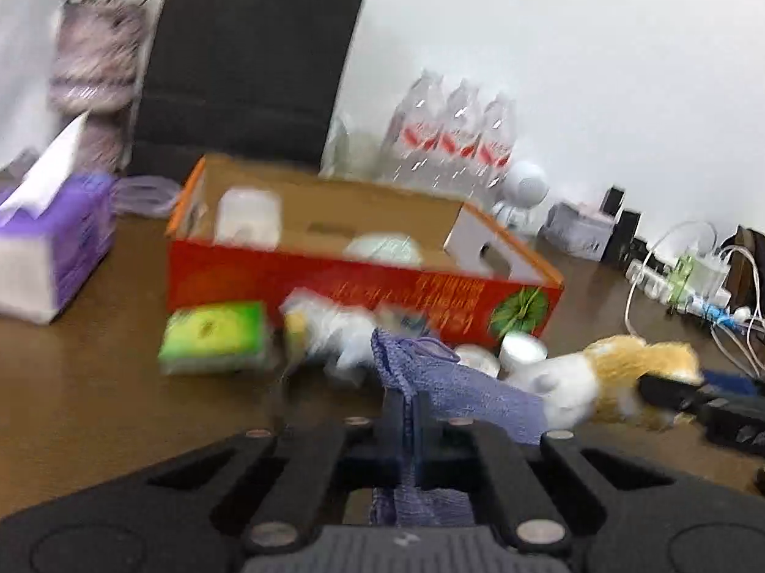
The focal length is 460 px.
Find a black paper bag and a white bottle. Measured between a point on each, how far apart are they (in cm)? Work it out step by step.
Black paper bag: at (252, 40), depth: about 47.0 cm
White bottle: at (409, 145), depth: about 64.4 cm
Offset in the image plane: about 20.9 cm
Depth offset = 64.4 - 47.0 = 17.4 cm
Straight-line distance = sqrt(offset in the image plane^2 + depth offset^2) = sqrt(20.9^2 + 17.4^2) = 27.2 cm
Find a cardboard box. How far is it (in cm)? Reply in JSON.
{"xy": [480, 285], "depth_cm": 36.3}
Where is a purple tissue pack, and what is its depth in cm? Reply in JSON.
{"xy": [25, 266], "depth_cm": 22.5}
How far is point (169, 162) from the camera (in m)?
0.498
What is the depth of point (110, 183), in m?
0.326
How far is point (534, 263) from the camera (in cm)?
43.3
